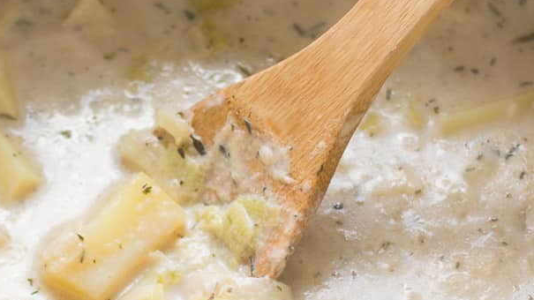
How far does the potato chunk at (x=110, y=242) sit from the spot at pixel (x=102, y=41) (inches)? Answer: 2.9 inches
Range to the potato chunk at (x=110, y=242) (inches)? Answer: 17.6 inches
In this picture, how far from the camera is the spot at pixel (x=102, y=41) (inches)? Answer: 19.7 inches
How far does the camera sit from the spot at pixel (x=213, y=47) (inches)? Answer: 19.8 inches
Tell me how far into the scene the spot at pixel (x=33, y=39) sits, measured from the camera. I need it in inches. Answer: 19.7 inches
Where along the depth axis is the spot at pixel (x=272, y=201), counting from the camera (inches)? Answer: 17.6 inches
